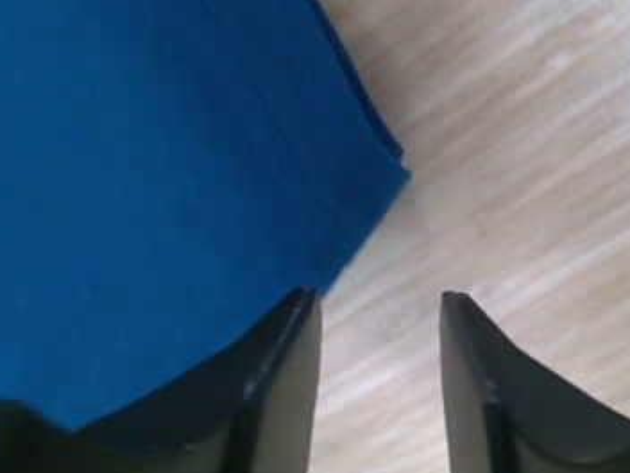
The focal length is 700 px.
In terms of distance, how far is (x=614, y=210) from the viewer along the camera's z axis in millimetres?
151

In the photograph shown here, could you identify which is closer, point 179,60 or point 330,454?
point 179,60

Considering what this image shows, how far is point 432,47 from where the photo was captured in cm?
14.3

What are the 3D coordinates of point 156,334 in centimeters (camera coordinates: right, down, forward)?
(-4.1, 2.6, 19.1)

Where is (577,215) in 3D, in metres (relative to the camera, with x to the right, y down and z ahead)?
(0.059, -0.005, 0.154)

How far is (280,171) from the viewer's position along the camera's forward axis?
16.2cm

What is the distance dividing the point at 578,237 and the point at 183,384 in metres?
0.101

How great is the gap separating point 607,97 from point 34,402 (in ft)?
0.577

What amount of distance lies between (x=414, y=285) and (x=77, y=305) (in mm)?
89

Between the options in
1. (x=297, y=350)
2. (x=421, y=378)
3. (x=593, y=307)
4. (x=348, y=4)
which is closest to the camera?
(x=297, y=350)

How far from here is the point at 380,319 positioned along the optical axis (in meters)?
0.177

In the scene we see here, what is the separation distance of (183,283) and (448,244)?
68 millimetres

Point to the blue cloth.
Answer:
(29, 67)

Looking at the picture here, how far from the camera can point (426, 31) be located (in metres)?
0.141

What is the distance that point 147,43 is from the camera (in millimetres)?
153

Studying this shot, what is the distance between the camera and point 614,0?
0.131 meters

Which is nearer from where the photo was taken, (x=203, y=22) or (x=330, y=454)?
(x=203, y=22)

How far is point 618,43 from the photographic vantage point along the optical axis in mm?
135
